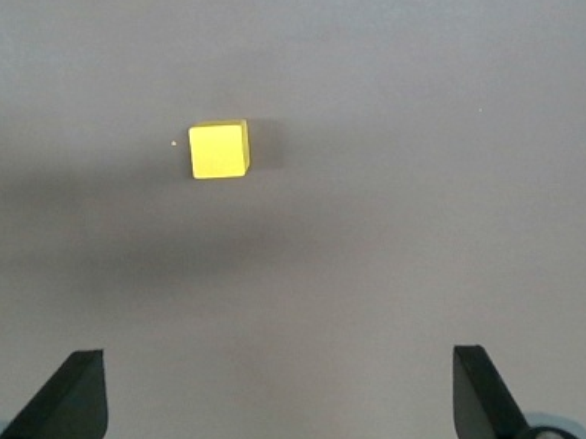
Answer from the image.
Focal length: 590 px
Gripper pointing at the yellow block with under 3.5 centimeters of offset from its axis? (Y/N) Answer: N
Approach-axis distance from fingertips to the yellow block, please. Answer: About 39.3 centimeters, forward only.
